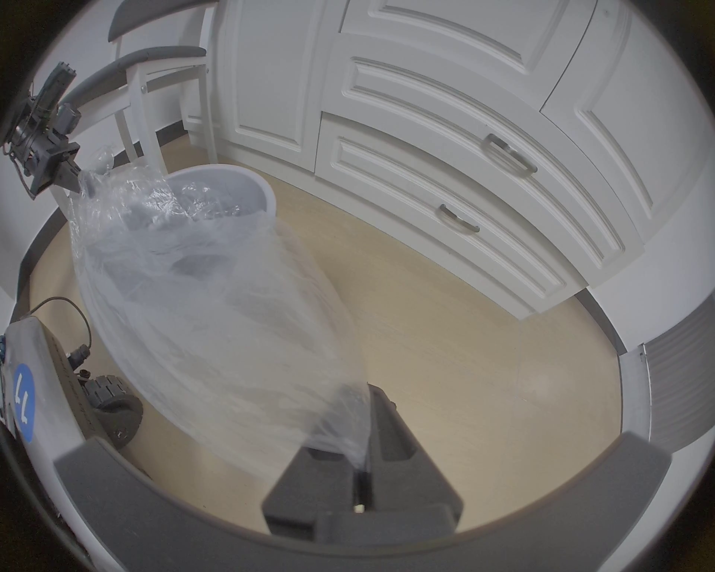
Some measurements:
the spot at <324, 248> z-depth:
478 mm
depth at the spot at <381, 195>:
463 mm
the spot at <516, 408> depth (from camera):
373 mm
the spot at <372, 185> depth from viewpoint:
451 mm
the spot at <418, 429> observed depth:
314 mm
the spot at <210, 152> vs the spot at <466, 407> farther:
the spot at <210, 152>
